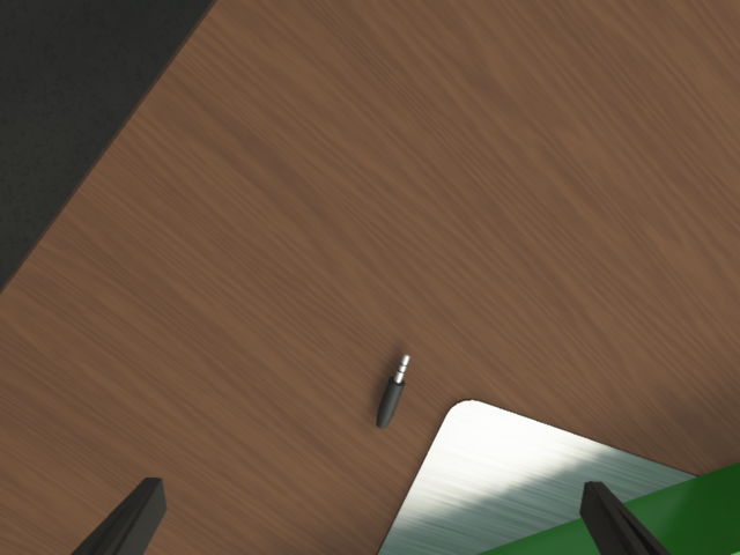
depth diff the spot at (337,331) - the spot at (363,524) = -3.3 centimeters
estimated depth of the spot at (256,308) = 21.0 centimeters
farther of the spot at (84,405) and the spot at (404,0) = the spot at (84,405)
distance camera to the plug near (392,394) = 21.4 centimeters
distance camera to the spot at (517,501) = 23.8 centimeters
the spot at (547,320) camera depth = 21.1 centimeters
